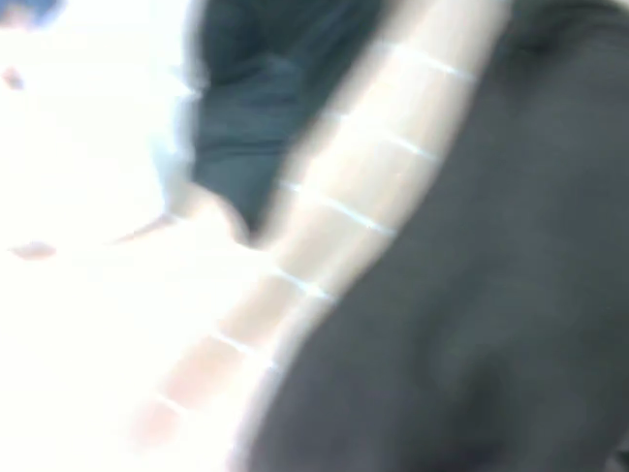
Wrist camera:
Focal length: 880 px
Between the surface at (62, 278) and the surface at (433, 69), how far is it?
Straight-line distance, the surface at (433, 69) to the surface at (62, 278): 212 mm.
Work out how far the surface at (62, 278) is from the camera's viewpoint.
The camera depth at the surface at (62, 278) is 451 mm.
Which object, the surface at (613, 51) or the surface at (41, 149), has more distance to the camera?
Out of the surface at (613, 51) and the surface at (41, 149), the one further from the camera is the surface at (41, 149).
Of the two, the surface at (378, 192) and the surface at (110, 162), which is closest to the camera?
When the surface at (378, 192) and the surface at (110, 162) are compared by distance to the camera, the closer is the surface at (378, 192).
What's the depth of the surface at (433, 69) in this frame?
The surface at (433, 69) is at a depth of 393 mm.
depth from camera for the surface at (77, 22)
The camera depth at the surface at (77, 22) is 437 mm.
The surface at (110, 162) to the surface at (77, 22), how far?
In the real scene, the surface at (110, 162) and the surface at (77, 22) are separated by 67 mm, point to point.
